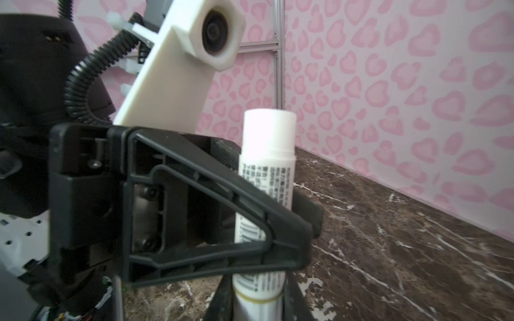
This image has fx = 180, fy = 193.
Are the gripper and the white glue stick aligned to within 40 millimetres?
no

Find: distance between gripper tips and the translucent glue-stick cap. Use mm. Just the number.
68

